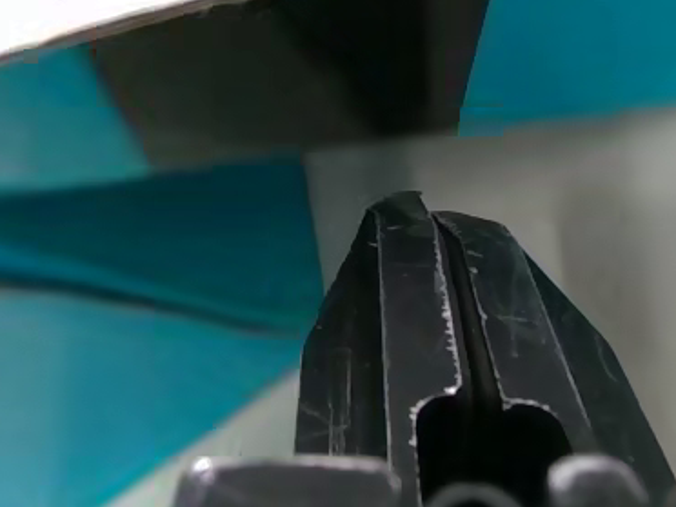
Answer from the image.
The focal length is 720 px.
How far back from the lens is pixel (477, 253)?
3 in
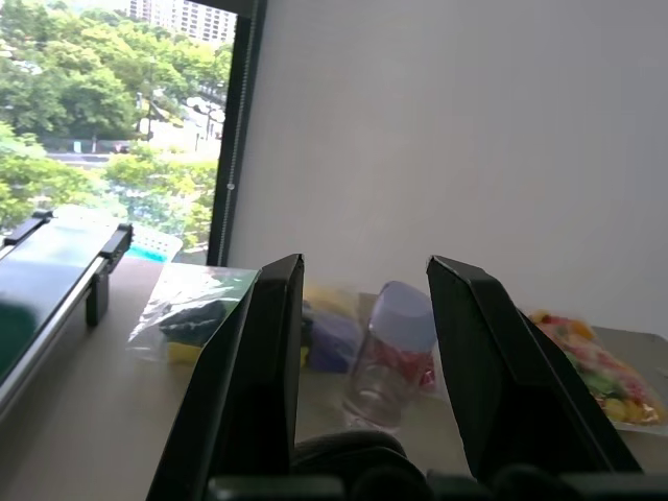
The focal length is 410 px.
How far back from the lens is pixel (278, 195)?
31 in
